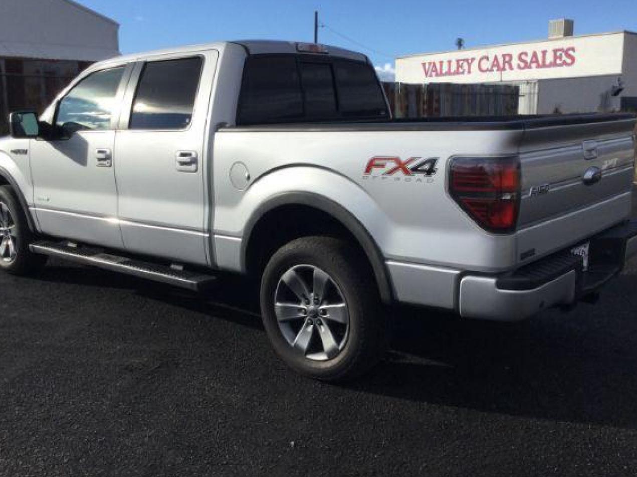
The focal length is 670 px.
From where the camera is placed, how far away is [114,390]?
3.80 m

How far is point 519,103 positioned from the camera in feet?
90.1

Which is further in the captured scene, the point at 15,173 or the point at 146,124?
the point at 15,173

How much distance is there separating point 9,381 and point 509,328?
10.8 ft

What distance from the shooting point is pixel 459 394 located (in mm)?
3772

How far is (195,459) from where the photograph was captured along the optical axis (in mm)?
3110

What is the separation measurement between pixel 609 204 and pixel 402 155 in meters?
1.64

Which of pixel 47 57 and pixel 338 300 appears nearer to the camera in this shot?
pixel 338 300

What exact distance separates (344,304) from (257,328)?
1.30 meters

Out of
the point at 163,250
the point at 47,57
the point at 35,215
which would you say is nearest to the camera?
the point at 163,250

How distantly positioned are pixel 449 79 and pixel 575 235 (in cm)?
5342

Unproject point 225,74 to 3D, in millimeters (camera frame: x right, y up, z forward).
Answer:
(-602, 1068, 4338)

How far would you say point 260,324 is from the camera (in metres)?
4.90

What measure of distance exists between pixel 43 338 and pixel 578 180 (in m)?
3.59

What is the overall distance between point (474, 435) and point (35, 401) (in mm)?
2348

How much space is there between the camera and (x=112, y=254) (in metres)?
5.25

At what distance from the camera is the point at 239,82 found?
438cm

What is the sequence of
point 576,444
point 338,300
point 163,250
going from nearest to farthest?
1. point 576,444
2. point 338,300
3. point 163,250

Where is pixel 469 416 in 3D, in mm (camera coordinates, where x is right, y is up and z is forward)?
(793, -931, 3528)

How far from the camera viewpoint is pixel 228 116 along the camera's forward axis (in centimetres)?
429

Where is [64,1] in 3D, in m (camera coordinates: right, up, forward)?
(-13.35, 12.44, 34.90)

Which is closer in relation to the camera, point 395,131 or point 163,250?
point 395,131

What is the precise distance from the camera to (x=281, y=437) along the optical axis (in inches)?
130
